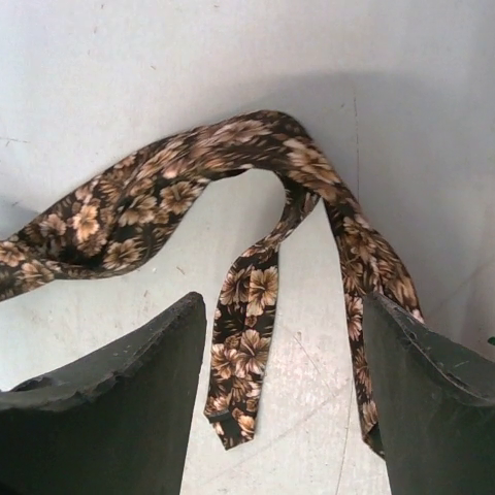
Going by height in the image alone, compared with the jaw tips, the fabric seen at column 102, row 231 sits higher.
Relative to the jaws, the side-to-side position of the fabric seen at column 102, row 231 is 121 millimeters left.
